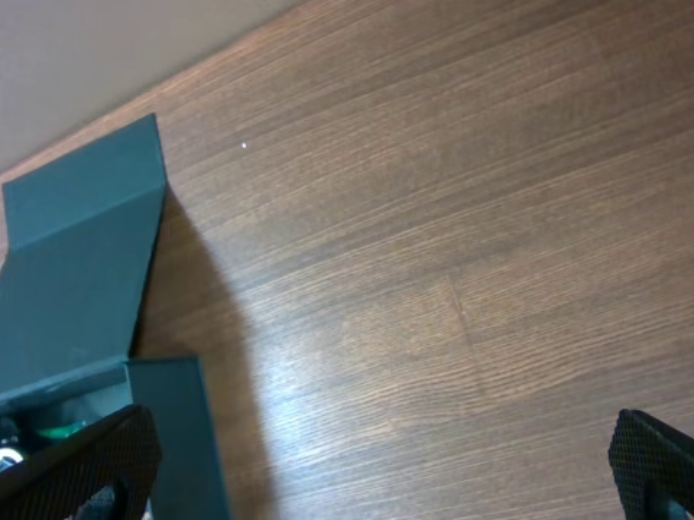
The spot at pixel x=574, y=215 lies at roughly 33 cm from the camera.
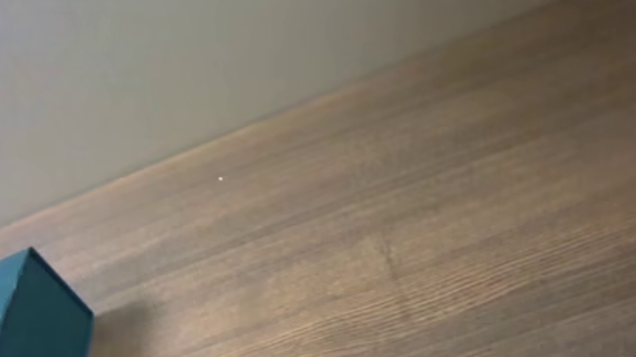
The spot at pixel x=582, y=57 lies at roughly 49 cm from the camera.
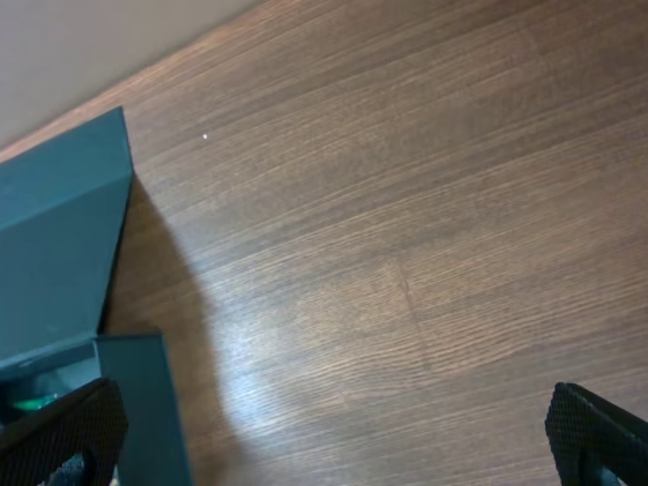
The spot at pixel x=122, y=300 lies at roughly 43 cm from the camera.
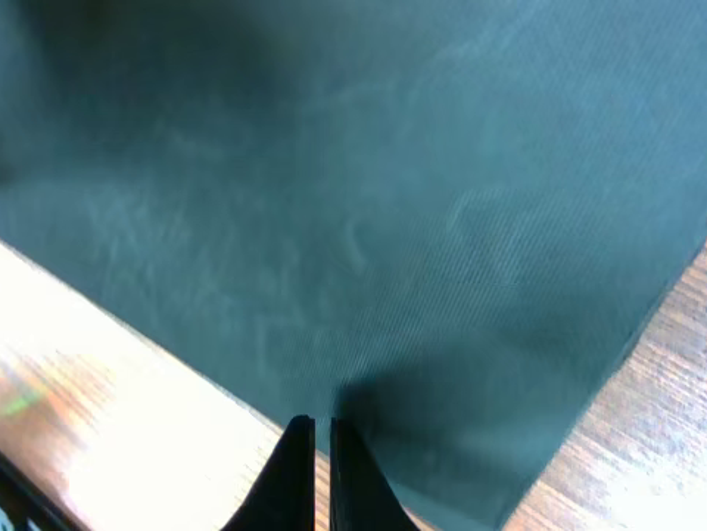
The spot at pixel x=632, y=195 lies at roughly 7 cm from the camera.
